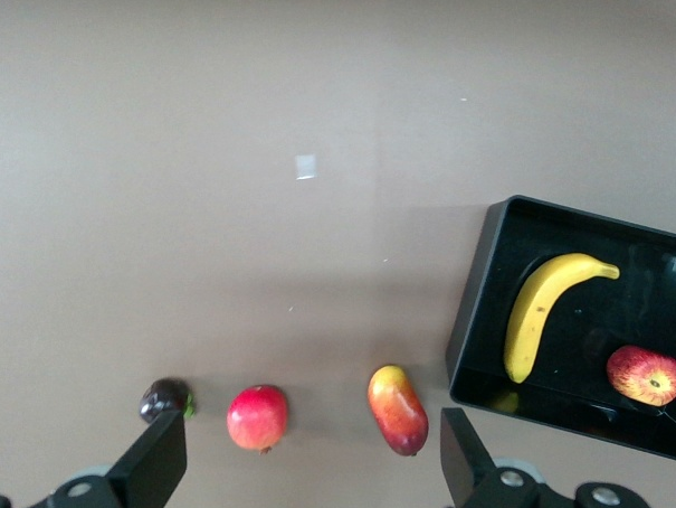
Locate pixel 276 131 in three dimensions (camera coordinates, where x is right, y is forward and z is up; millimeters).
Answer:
(-79, 558, 157)

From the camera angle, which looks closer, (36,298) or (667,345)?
(667,345)

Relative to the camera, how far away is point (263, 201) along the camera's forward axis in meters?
0.570

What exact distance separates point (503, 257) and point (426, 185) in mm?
139

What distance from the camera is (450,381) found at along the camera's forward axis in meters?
0.490

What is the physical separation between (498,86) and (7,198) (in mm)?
670

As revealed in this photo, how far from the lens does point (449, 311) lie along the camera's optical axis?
575mm

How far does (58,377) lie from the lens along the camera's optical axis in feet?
2.056

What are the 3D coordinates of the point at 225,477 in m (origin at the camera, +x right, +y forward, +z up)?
(-0.165, 0.629, -0.326)

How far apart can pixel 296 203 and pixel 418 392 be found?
30.5 cm

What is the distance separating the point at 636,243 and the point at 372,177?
1.140 ft

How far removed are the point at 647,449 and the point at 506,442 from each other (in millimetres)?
169

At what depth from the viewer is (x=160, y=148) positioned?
572 millimetres

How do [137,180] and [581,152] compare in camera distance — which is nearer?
[581,152]

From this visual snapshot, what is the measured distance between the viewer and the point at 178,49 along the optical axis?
553mm

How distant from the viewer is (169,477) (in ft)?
0.449

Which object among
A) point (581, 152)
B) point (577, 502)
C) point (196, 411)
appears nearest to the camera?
point (577, 502)

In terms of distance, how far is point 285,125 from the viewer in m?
0.556

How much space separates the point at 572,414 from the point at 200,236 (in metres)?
0.524

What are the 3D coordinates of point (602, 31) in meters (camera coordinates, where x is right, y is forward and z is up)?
(0.320, 0.515, 0.268)

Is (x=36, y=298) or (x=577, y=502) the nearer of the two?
(x=577, y=502)

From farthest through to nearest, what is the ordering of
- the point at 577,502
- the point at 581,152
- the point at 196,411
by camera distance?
the point at 196,411, the point at 581,152, the point at 577,502

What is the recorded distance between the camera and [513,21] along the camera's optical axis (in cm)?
52.1
